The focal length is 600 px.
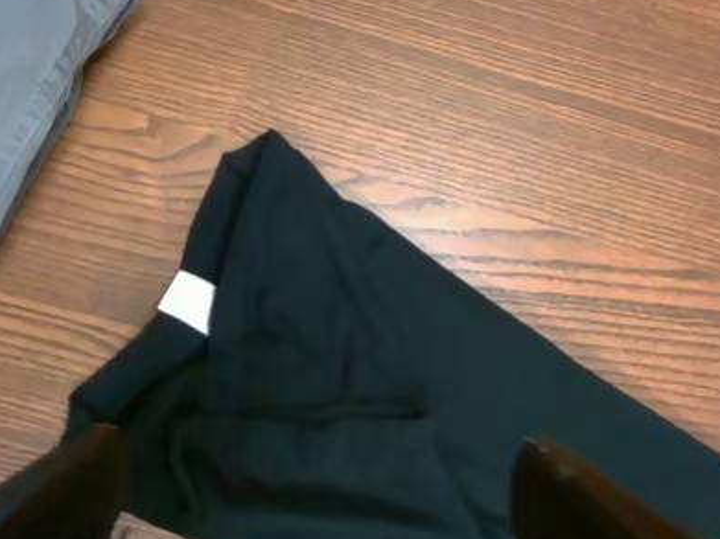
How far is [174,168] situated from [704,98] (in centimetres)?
35.6

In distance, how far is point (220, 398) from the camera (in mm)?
342

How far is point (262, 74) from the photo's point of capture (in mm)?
361

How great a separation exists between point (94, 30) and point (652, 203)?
35.4 cm

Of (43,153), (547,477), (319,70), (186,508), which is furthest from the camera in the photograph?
(319,70)

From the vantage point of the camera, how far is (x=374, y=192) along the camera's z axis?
0.369 meters

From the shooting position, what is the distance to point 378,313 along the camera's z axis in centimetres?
36.3

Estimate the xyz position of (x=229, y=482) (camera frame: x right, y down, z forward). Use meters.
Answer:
(-0.075, 0.121, 0.339)

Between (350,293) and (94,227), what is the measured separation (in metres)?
0.155

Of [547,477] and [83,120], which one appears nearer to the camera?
[547,477]

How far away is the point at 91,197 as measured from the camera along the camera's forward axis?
0.337 m

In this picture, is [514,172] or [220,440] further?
[514,172]

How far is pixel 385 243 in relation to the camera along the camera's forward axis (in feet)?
1.199

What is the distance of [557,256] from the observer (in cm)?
38.8

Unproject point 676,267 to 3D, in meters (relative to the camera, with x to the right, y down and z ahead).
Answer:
(0.206, -0.002, 0.402)

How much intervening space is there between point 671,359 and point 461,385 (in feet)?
0.463

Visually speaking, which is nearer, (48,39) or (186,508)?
(48,39)

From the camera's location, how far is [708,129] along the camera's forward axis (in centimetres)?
41.5

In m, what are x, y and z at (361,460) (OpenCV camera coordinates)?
(0.000, 0.112, 0.354)

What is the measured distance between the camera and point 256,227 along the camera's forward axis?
351mm

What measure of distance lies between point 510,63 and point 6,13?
0.295m

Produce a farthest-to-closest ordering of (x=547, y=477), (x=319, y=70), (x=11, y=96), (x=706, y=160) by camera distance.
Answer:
(x=706, y=160)
(x=319, y=70)
(x=11, y=96)
(x=547, y=477)

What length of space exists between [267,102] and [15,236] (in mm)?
166
